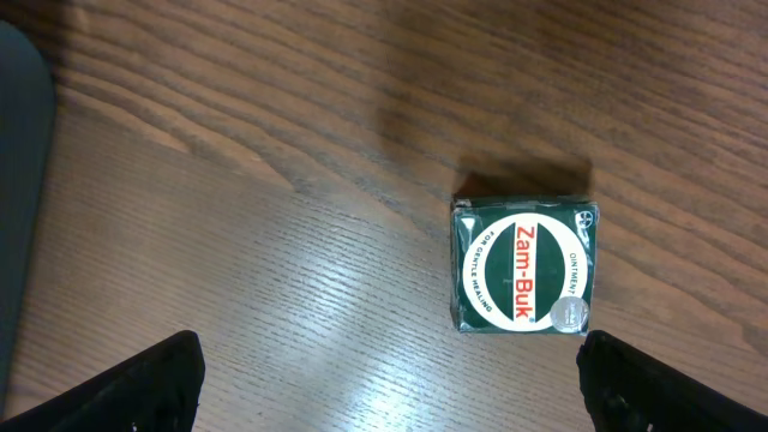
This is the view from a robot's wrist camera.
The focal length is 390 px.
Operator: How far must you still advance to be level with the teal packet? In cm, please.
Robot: about 8.0 cm
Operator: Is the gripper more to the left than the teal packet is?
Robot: yes
